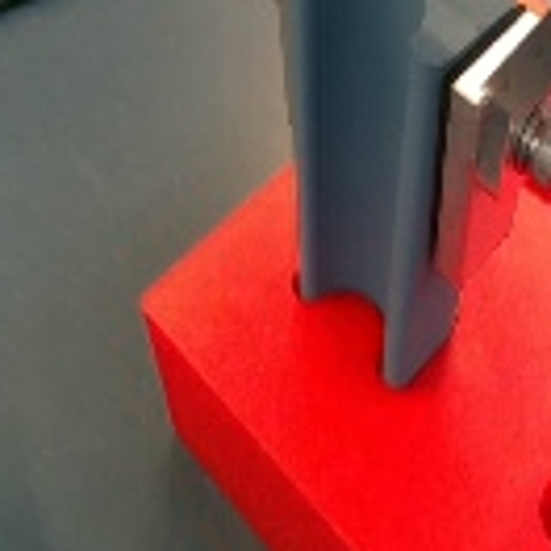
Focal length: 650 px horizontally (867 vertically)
The point at (106, 64) and the point at (344, 93): which is further from the camera? Tell me briefly. -> The point at (106, 64) is more distant.
Can you tell how far the point at (43, 35) is from the camera? Tell me briefly. -> Close to 13.6 inches.
At what distance from the camera does the point at (315, 548) appear? Tell me briefly. -> The camera is 6.5 inches from the point at (315, 548).
Can you tell how far the point at (68, 235) is from the camera? Tell me briefly. -> About 10.7 inches.
distance camera the point at (373, 189)
Tell me briefly. -> That's 5.9 inches.
Let me know the depth of the point at (240, 452). Tell me briefly. -> It's about 6.9 inches away.
